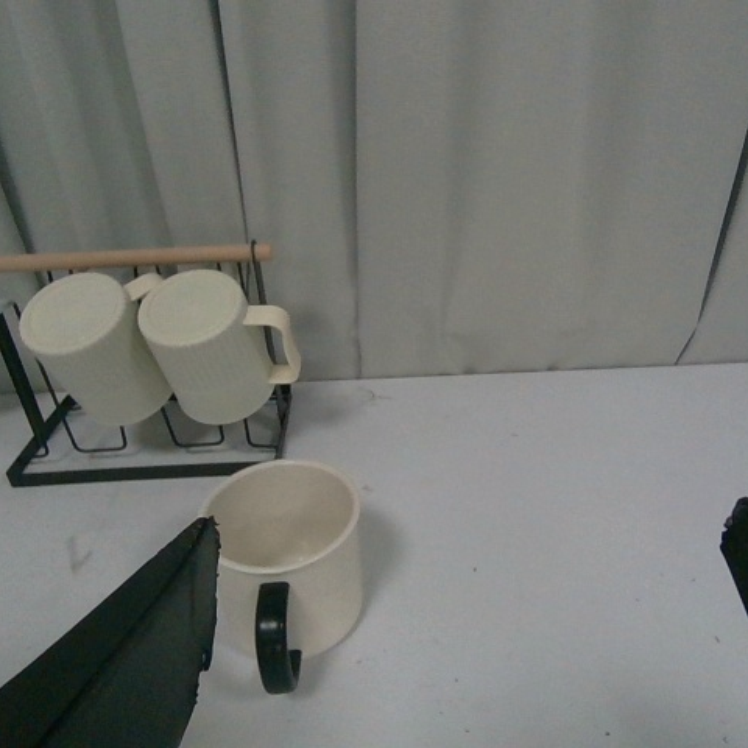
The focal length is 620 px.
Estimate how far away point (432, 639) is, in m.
0.383
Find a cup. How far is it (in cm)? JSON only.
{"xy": [282, 513], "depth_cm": 42.4}
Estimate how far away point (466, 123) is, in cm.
50.5
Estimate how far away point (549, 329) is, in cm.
63.0
